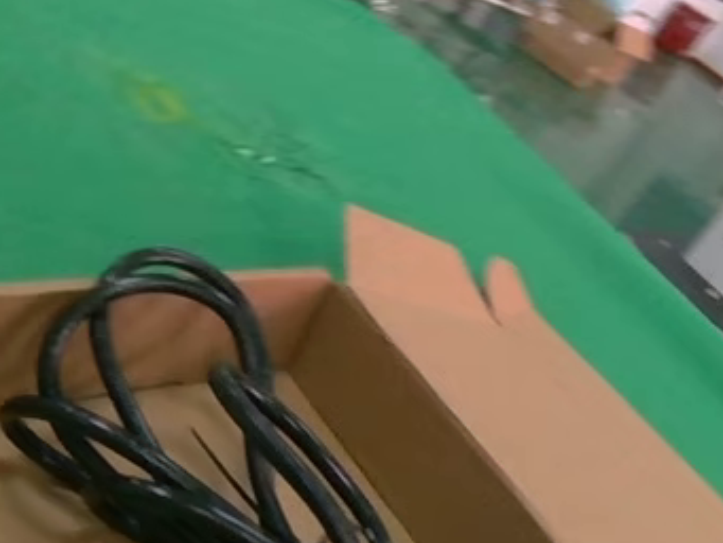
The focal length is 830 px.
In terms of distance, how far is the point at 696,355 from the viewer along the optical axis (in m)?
0.61

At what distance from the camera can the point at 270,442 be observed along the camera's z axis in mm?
222

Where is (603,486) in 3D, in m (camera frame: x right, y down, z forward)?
(0.113, 0.100, 0.383)

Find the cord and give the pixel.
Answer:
(223, 493)

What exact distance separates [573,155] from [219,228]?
3456 millimetres

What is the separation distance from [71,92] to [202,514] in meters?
0.32

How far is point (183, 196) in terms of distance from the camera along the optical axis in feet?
1.50

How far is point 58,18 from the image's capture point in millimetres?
552

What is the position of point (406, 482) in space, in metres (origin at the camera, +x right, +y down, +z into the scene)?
(0.018, 0.085, 0.340)

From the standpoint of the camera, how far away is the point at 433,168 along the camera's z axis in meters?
0.67

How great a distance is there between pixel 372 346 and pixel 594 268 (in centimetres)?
35.7

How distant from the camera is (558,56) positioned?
4.89 meters

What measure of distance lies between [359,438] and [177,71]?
330mm

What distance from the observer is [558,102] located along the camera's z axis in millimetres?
4271

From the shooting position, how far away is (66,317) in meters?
0.27

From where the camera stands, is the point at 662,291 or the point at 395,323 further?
the point at 662,291

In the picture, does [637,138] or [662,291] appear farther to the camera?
[637,138]

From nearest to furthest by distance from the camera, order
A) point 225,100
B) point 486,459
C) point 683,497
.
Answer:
point 486,459, point 683,497, point 225,100
